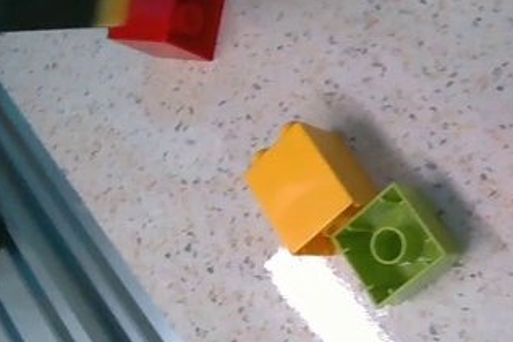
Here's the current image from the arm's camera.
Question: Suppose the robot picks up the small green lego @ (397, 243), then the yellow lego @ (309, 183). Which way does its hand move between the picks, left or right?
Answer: left

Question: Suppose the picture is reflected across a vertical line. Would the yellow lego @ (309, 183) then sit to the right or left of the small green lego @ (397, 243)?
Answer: right

